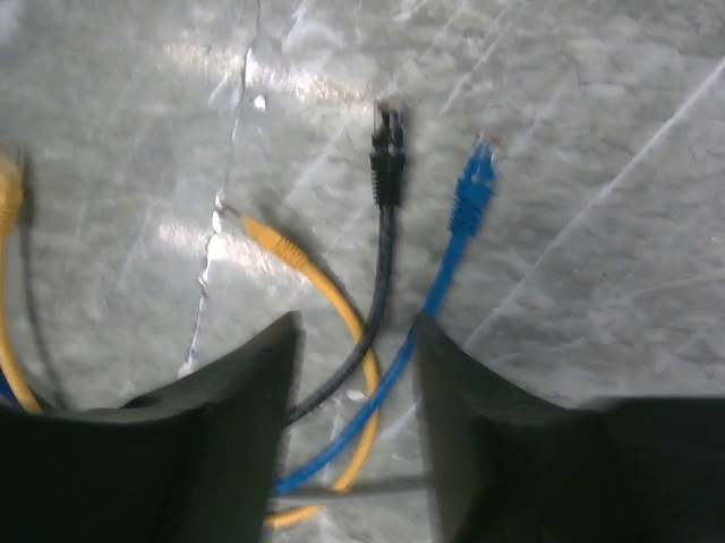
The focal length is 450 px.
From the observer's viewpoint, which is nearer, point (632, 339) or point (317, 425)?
point (632, 339)

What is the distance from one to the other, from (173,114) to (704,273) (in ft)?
0.79

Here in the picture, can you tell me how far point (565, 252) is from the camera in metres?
0.19

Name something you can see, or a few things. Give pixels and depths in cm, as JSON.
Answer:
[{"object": "black plug", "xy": [387, 153], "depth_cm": 18.1}]

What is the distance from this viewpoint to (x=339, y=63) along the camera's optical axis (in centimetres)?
18.6

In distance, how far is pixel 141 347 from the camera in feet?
0.74

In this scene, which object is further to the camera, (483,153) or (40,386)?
(40,386)

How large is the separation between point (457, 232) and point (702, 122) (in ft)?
0.35

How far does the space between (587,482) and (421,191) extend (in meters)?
0.17

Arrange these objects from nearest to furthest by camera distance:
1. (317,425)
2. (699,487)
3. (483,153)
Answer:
(699,487) → (483,153) → (317,425)

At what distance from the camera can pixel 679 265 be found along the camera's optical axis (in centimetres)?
18.8

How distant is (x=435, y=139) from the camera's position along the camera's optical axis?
18.8 cm

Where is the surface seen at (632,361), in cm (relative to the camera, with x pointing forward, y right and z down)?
(19.9, 11.8, 4.2)

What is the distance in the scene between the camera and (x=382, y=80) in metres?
0.19

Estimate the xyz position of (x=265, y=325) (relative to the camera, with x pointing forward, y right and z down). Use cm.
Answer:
(21.5, -5.1, 2.7)

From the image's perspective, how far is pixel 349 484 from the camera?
22.5 cm

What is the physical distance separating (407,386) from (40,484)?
18.6 centimetres

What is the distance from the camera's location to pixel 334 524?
23.6 centimetres
